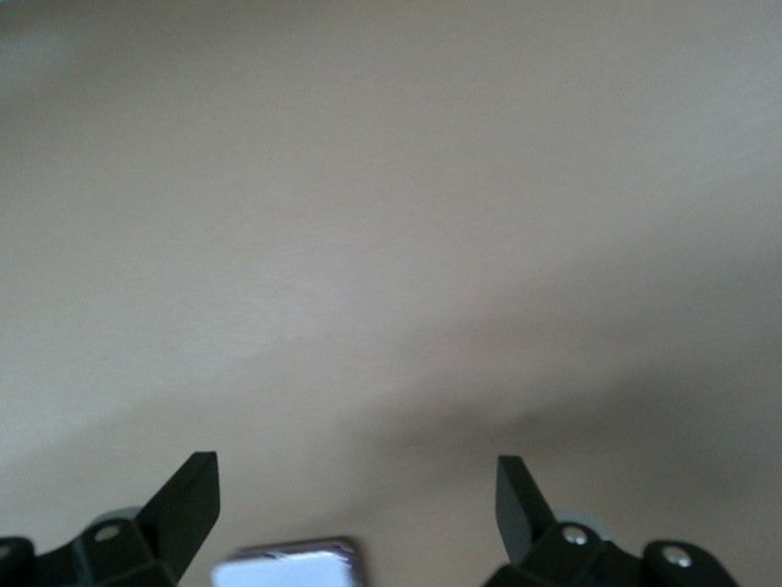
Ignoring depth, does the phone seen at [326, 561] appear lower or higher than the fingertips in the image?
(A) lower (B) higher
(A)

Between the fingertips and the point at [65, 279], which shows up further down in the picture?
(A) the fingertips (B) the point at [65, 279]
(A)

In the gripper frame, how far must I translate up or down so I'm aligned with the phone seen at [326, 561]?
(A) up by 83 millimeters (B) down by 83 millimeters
(B)

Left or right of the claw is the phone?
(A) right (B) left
(B)

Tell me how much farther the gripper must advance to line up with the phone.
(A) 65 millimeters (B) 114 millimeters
(A)

